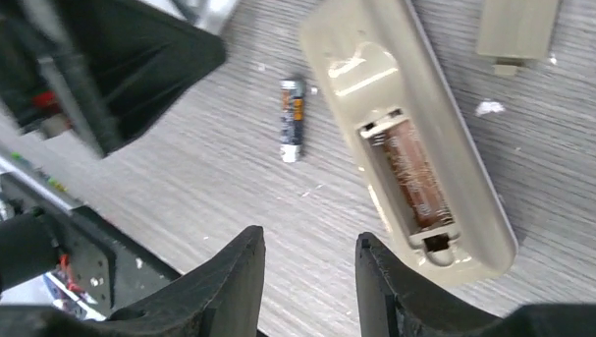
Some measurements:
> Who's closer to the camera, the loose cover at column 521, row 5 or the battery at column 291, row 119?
loose cover
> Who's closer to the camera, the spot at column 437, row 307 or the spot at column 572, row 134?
spot at column 437, row 307
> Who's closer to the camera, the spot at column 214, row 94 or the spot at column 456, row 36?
spot at column 456, row 36
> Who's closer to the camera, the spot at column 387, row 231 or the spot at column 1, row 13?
spot at column 1, row 13
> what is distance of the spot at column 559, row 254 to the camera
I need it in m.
0.163
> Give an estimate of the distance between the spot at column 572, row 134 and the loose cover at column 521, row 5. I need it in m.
0.050
